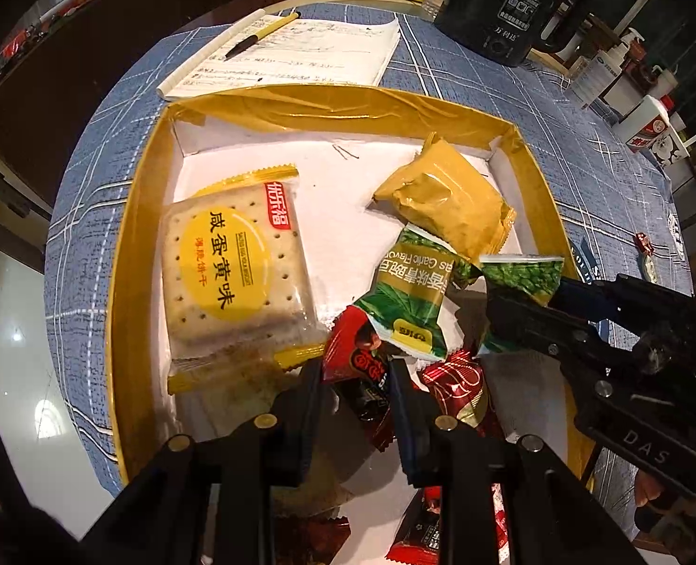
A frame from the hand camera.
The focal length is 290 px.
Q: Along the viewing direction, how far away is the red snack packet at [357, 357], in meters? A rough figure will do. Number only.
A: 0.11
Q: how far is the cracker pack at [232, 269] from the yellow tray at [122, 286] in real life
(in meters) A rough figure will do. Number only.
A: 0.05
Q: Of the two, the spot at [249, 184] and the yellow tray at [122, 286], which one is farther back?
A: spot at [249, 184]
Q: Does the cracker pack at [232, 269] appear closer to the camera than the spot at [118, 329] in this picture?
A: no
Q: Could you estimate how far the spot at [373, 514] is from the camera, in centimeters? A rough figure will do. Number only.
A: 11
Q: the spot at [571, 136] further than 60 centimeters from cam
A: no
